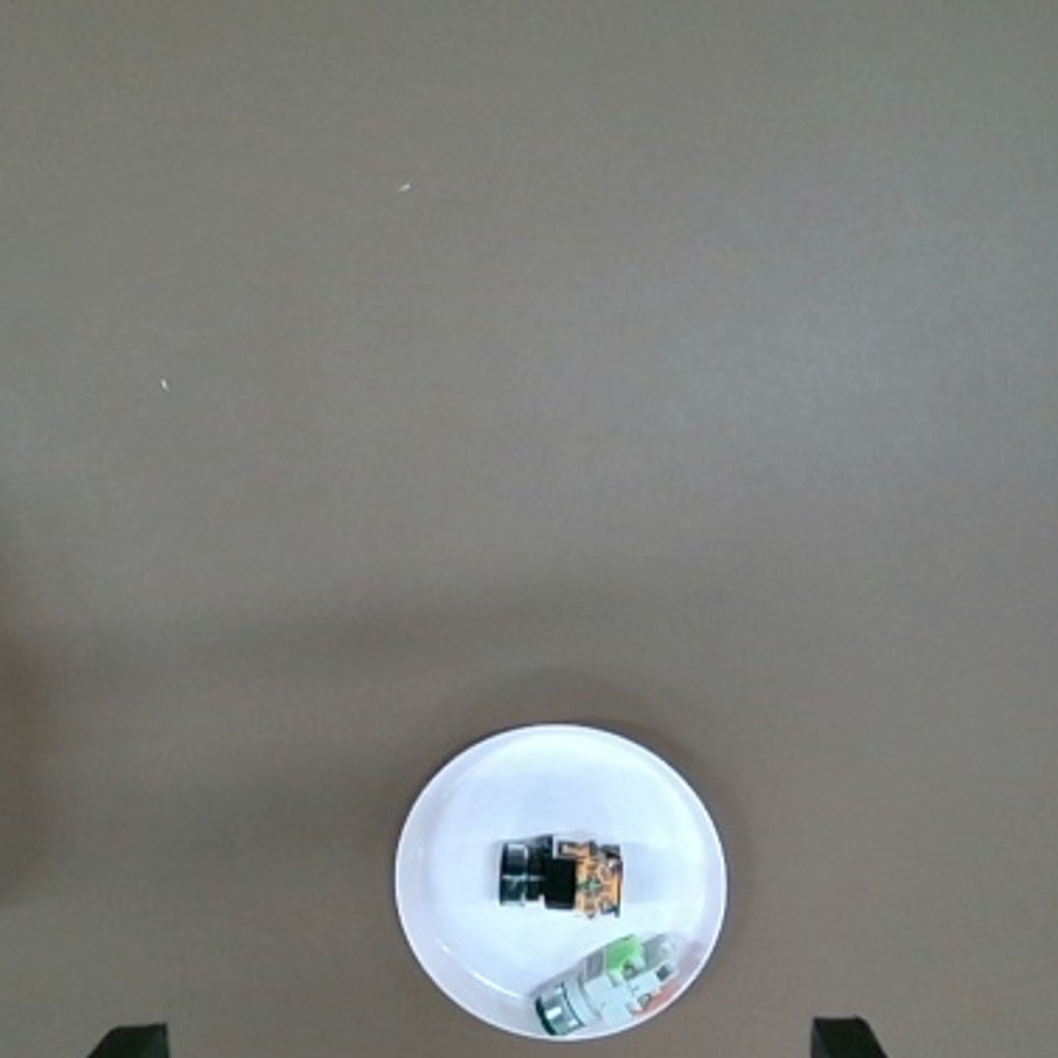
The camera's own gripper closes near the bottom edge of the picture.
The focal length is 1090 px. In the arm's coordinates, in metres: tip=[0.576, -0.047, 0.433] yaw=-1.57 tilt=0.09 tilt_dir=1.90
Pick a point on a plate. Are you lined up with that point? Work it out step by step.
Plate: pixel (534, 781)
Spot straight below the gripper: (603, 639)
Gap right in the image ≈ -0.039 m
Gap up in the image ≈ -0.079 m
Image right, in the arm's axes = (cos(yaw), sin(yaw)) = (cos(-1.57), sin(-1.57)) = (0.001, -1.000)
Image up, in the arm's axes = (-sin(yaw), cos(yaw)) = (1.000, 0.001)
Move = gap right × image right + gap up × image up = -0.039 × (0.001, -1.000) + (-0.079) × (1.000, 0.001) = (-0.079, 0.039) m
Target = tip + move = (0.576, -0.047) + (-0.079, 0.039) = (0.497, -0.008) m
Distance to move = √((-0.079)² + 0.039²) = 0.088 m
Lined up (within 0.02 m)? 0.088 ≥ 0.02, so no
